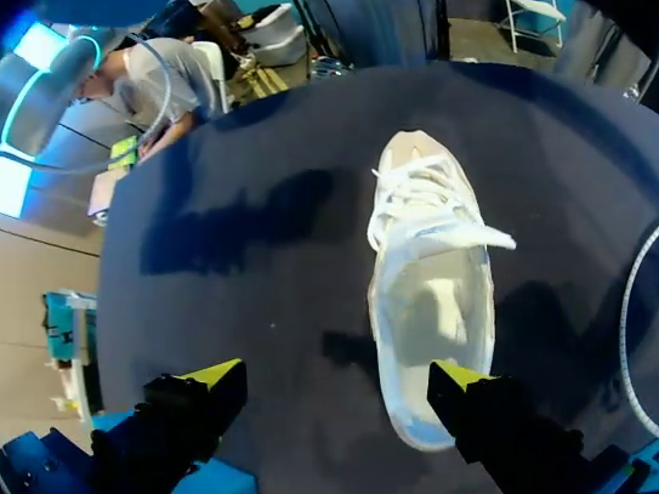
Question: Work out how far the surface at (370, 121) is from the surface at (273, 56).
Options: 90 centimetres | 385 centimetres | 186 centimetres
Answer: 186 centimetres

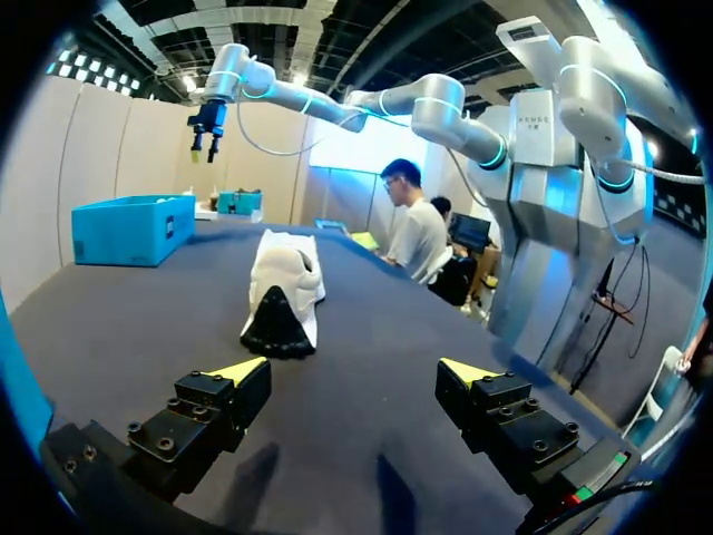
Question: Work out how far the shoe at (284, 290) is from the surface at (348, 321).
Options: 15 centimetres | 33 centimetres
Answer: 15 centimetres

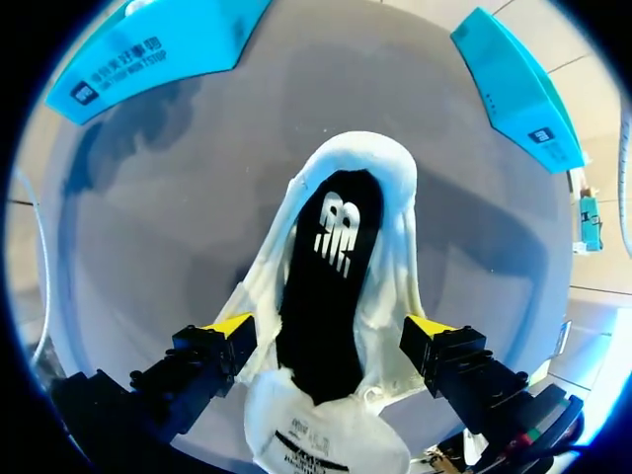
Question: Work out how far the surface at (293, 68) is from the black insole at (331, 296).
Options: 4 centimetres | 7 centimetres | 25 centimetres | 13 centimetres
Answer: 25 centimetres

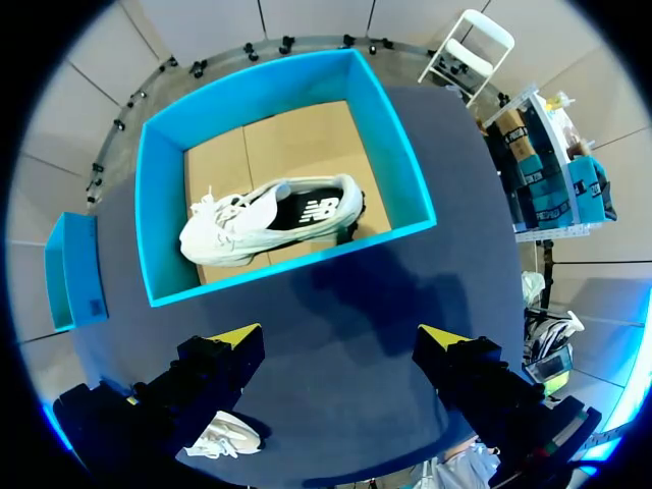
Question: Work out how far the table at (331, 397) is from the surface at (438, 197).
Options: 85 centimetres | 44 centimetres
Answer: 44 centimetres

